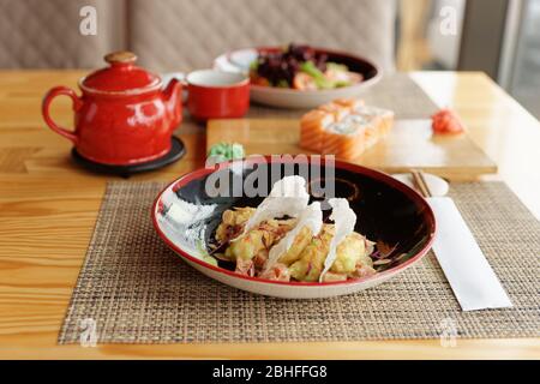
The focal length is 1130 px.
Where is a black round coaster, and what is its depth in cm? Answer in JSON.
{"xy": [133, 168], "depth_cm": 139.0}
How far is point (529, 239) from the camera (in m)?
1.264
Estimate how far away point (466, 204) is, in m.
1.340
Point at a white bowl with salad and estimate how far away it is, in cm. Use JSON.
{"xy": [300, 75], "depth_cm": 164.6}
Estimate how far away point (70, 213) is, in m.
1.308
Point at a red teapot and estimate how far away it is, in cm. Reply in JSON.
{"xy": [120, 113], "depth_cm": 137.7}
